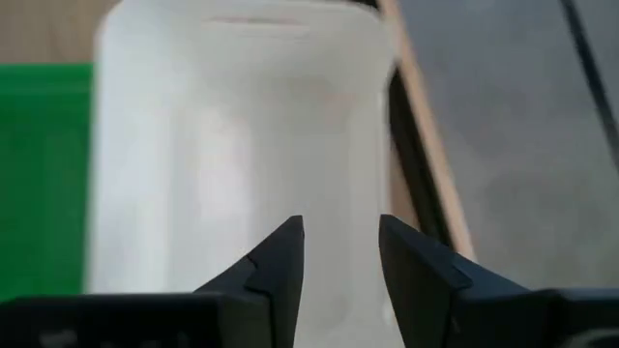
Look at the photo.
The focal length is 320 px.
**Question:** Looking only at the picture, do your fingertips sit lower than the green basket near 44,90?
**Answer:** yes

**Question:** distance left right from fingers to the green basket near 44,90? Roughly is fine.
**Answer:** left 21 cm

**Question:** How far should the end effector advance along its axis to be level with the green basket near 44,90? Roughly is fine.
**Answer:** 13 cm

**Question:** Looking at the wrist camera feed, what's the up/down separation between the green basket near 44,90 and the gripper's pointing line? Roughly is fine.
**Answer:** up 3 cm

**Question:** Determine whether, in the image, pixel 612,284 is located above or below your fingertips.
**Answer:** below

